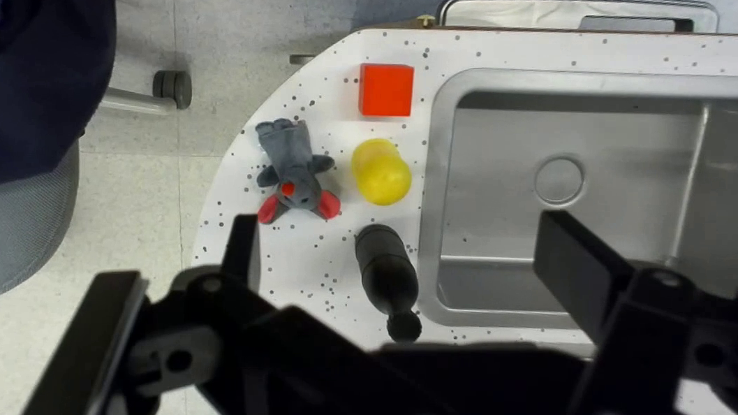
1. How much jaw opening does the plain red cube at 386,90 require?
I'd estimate 3.1 cm.
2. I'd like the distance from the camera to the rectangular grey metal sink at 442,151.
Somewhere near 33.7 cm.
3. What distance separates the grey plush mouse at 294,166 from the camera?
It's roughly 31.5 cm from the lens.
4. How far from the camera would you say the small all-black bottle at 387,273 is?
28.6 cm or so.
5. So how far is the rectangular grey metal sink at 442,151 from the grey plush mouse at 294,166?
roughly 9.9 cm
